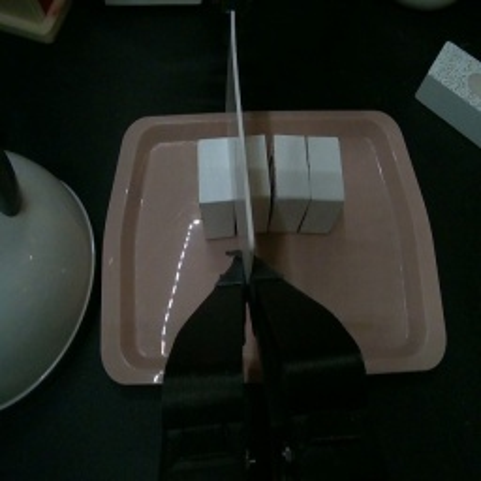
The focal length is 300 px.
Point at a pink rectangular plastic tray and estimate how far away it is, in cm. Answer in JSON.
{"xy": [376, 269], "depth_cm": 19.9}
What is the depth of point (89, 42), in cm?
25.4
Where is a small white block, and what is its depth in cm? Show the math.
Pixel: (325, 181)
Endpoints: (311, 184), (343, 186)
Apparent span = √((343 - 311)² + (186 - 184)²) = 32 px
Physical span ≈ 1.9 cm
Distance from the camera = focal length · physical span / apparent span = 300 · 1.9 / 32 = 17.8 cm
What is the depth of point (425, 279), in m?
0.186
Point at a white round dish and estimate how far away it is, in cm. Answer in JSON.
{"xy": [47, 248], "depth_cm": 16.3}
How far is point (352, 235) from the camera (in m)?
0.205
